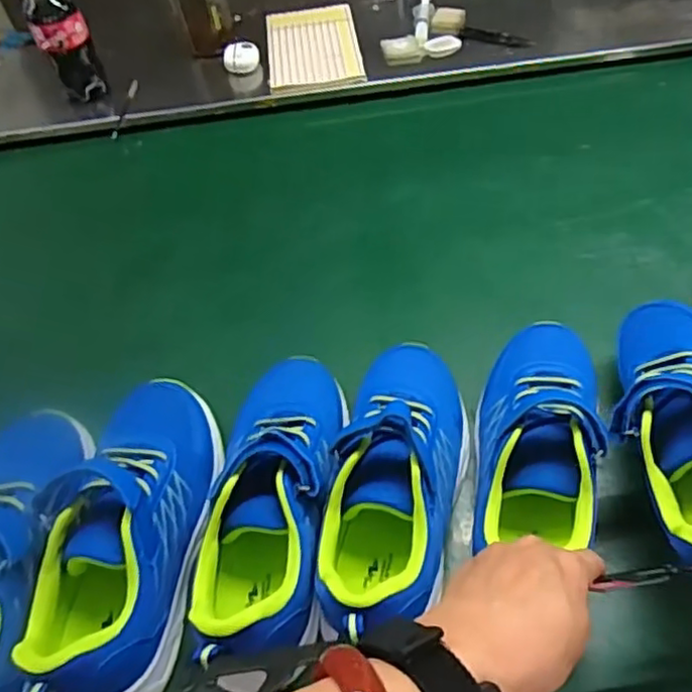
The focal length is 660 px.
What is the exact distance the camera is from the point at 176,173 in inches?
35.73

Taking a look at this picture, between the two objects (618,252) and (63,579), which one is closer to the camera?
(63,579)

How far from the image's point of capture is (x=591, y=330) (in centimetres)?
59.0

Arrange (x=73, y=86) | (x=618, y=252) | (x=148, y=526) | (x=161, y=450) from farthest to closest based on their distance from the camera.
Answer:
1. (x=73, y=86)
2. (x=618, y=252)
3. (x=161, y=450)
4. (x=148, y=526)

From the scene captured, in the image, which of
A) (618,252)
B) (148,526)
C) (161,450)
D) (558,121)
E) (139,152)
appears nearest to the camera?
(148,526)

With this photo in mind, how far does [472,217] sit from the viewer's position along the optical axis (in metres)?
0.688

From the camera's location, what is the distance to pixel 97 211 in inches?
40.85

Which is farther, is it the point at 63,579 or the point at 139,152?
the point at 139,152

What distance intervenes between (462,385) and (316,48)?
0.576m

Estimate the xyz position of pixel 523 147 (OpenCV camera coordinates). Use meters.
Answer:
(0.206, -0.230, 0.747)

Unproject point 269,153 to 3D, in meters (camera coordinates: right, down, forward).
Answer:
(-0.099, -0.255, 0.880)

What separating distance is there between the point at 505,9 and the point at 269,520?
91.54 inches

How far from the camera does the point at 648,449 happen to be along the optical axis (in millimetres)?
408

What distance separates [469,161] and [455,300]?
0.679 ft

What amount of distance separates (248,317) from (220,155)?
365 millimetres

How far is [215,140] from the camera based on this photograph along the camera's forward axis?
0.978 meters

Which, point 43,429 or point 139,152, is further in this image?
point 139,152

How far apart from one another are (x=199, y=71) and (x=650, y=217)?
0.655 metres

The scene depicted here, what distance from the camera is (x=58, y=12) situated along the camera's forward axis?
0.817 metres

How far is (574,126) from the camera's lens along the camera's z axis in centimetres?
75.5

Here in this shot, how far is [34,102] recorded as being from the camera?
65.78 inches

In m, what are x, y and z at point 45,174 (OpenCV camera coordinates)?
(-0.443, -0.256, 1.016)

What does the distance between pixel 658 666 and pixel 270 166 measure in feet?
2.245
